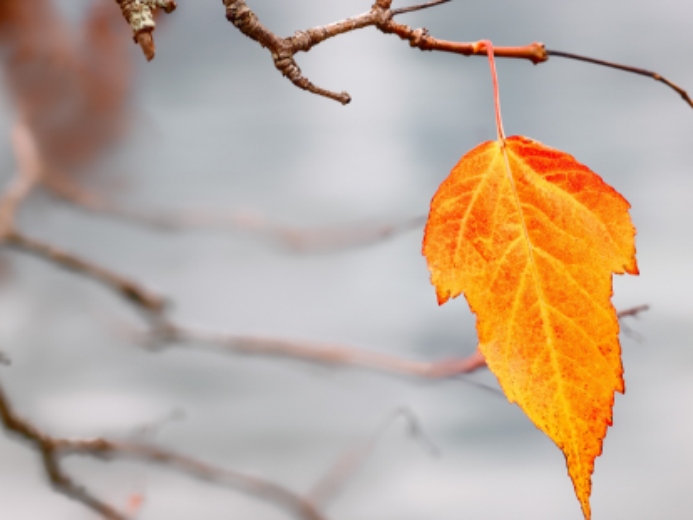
Can you measure the leaf stem near (496,82) to the autumn leaf near (538,285), in mm?
In the real scene, the leaf stem near (496,82) and the autumn leaf near (538,285) are separated by 32 millimetres, point to point.
What is the distance between the camera and the leaf stem, in mm?
The distance between the lens and the leaf stem is 119 millimetres.
